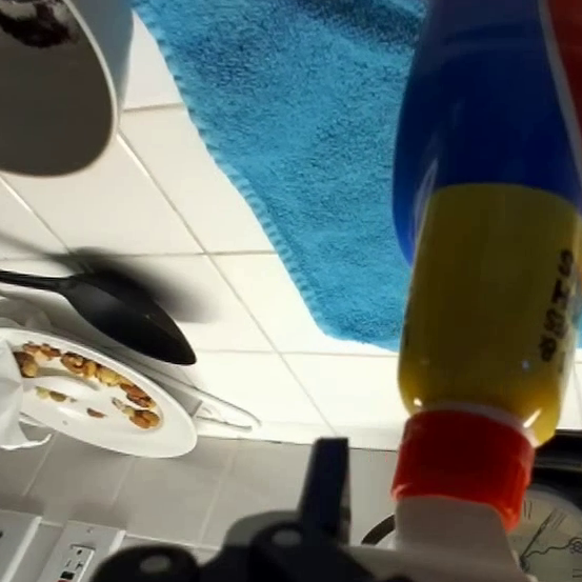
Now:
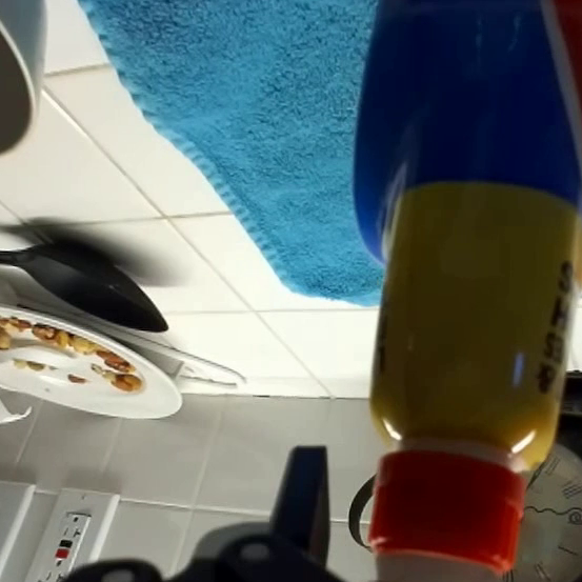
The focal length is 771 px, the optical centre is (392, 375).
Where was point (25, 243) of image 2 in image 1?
[68, 271]
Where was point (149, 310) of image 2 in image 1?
[180, 342]
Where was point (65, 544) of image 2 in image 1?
[67, 576]
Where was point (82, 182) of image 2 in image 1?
[134, 215]
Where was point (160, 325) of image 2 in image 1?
[188, 358]
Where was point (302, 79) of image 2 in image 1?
[355, 126]
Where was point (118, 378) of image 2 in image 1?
[136, 414]
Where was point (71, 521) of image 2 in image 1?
[74, 553]
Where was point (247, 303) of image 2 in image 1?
[274, 344]
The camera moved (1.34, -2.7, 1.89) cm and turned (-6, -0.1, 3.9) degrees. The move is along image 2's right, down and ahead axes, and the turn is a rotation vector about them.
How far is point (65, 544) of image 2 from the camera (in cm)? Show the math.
Match in image 1: (67, 576)
Lens distortion: small
Corrected for the turn = (67, 576) rotated by (6, 0.1, -3.9) degrees = (87, 513)
Parallax in y = 513 − 544 = -31 px
Pixels from centre = 513 − 375 = 138 px
Depth = (focal length × move down − pixels from centre × move ahead) ÷ parallax = (771 × (-2.7) − 138 × 1.89) ÷ (-31) = (-2081.7 − 260.82) ÷ (-31) = -2342.52 ÷ (-31) = 75.6 cm
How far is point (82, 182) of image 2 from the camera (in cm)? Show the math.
Match in image 1: (134, 215)
Lens distortion: small
Corrected for the turn = (134, 215) rotated by (6, 0.1, -3.9) degrees = (115, 147)
Parallax in y = 147 − 182 = -35 px
Pixels from centre = 147 − 375 = -228 px
Depth = (focal length × move down − pixels from centre × move ahead) ÷ parallax = (771 × (-2.7) − (-228) × 1.89) ÷ (-35) = (-2081.7 − (-430.92)) ÷ (-35) = -1650.78 ÷ (-35) = 47.2 cm
